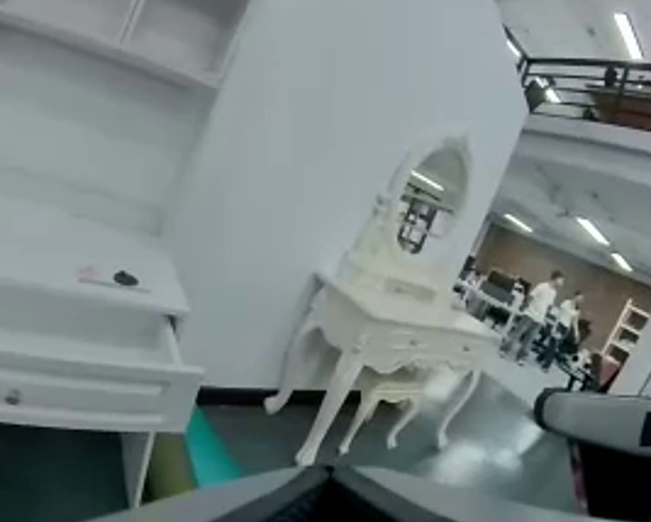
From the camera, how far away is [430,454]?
1.93 metres

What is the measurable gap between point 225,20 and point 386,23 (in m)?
0.68

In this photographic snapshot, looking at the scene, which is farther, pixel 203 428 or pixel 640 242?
pixel 640 242

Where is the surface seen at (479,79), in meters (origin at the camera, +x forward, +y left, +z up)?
(1.766, -0.800, 0.960)

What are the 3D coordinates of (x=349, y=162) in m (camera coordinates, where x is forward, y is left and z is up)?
(1.562, -0.104, 0.426)

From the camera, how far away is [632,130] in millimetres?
3094

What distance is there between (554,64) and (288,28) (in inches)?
173.36

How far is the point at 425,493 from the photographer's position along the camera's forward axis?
83 millimetres

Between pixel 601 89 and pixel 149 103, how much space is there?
4674 millimetres

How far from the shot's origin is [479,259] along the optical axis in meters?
5.33

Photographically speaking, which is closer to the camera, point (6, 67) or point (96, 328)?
point (96, 328)

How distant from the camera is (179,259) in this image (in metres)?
1.33

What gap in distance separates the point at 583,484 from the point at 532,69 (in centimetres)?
570.8

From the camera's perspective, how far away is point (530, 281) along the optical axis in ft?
16.89

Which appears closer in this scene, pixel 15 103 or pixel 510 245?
pixel 15 103

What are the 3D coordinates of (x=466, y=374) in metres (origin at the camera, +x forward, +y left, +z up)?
(1.908, -0.784, -0.621)

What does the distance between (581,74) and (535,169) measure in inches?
55.55

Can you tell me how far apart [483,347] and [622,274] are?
4.77 m

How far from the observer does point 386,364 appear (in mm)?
1450

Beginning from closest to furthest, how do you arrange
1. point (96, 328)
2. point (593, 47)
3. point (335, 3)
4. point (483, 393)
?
1. point (96, 328)
2. point (335, 3)
3. point (483, 393)
4. point (593, 47)

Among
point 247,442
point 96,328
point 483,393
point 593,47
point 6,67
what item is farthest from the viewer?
point 593,47

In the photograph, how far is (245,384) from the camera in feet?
5.56

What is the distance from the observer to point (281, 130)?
4.464 ft
